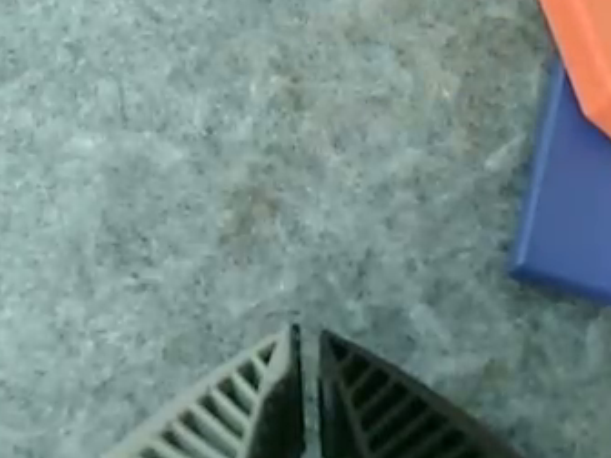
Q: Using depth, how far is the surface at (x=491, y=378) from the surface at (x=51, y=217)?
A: 80 millimetres
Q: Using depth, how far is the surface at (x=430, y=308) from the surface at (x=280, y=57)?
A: 52 millimetres
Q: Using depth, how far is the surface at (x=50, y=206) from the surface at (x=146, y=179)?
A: 17 millimetres
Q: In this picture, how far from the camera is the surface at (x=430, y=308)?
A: 139 millimetres
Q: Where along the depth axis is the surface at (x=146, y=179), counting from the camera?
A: 146 millimetres
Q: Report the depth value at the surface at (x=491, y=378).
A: 139 millimetres
